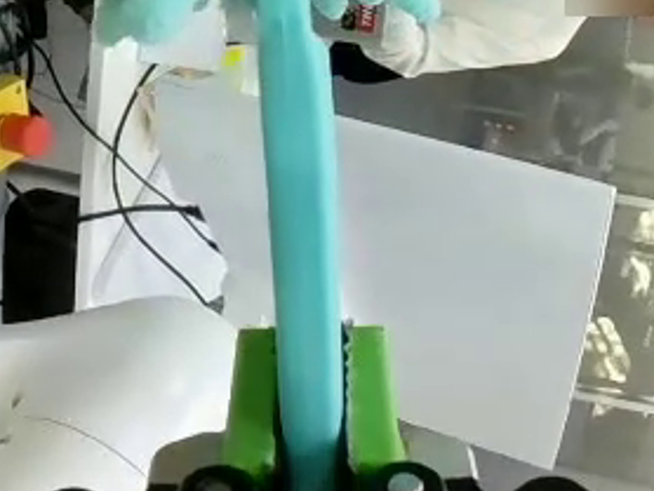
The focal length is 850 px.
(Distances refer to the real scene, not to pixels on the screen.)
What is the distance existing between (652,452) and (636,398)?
0.194 metres

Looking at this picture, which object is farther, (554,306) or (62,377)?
(554,306)

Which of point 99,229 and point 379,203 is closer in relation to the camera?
point 379,203

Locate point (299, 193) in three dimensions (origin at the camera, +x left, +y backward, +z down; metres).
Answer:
(0.004, -0.113, -0.007)

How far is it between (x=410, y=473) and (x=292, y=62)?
0.056m

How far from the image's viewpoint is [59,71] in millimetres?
808

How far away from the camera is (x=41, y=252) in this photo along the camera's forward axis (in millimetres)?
832

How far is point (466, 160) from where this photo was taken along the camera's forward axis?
22.79 inches

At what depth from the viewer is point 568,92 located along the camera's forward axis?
2.448 m

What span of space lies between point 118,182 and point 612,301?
205.1cm

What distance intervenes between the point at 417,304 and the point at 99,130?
1.101ft

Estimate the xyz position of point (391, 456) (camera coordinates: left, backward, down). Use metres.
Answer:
(-0.009, -0.115, 0.029)

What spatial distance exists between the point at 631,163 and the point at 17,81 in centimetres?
207.7

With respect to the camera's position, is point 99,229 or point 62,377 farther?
point 99,229

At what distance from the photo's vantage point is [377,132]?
597 millimetres

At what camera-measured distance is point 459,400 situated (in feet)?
2.938

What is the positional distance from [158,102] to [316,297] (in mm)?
622

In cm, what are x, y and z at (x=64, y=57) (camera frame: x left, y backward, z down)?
(26.1, -80.7, -18.6)

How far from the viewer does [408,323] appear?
0.797m

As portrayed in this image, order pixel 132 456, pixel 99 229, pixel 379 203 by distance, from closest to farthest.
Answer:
pixel 132 456, pixel 379 203, pixel 99 229

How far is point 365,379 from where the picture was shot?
129 mm

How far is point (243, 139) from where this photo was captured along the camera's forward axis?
0.678 m

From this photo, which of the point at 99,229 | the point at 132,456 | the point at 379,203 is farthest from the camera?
the point at 99,229
